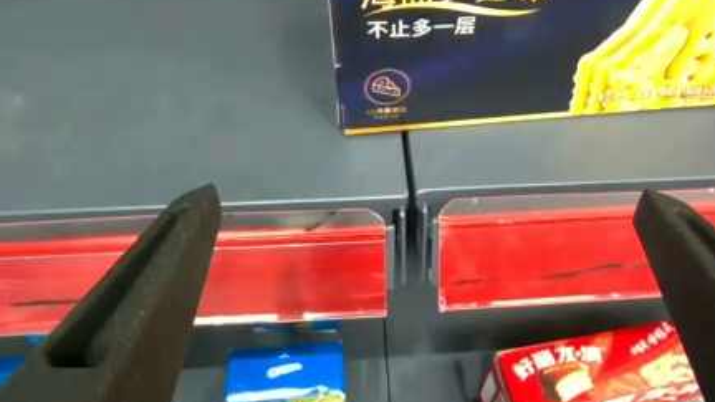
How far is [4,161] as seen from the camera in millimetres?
216

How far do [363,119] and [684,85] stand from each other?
127mm

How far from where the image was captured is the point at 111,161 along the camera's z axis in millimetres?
214

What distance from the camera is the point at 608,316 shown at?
513 mm

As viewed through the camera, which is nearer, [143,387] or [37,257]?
[143,387]

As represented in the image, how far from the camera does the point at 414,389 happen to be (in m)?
0.55

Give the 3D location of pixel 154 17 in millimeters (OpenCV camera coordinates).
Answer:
(-94, -86, 262)

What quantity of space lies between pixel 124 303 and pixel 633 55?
0.610 ft

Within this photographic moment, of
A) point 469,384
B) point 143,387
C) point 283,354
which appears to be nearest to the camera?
point 143,387

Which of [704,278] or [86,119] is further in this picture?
[86,119]

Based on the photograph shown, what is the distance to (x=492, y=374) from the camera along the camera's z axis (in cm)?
47.0

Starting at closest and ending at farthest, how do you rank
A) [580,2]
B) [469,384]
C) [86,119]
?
[580,2], [86,119], [469,384]

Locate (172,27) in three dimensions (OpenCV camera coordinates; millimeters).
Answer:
(-85, -80, 258)

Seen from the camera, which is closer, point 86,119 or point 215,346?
point 86,119

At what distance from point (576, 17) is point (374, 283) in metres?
0.12

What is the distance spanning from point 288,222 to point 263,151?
3.4cm

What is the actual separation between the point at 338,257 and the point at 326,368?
264 mm

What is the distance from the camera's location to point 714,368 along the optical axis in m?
0.09

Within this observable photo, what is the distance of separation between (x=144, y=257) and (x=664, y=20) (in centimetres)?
18.1

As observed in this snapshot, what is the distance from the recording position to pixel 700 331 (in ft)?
0.31

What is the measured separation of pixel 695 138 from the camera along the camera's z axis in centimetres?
20.8

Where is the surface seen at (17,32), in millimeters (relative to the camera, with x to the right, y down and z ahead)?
(-155, -77, 259)

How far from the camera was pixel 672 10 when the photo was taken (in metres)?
0.18
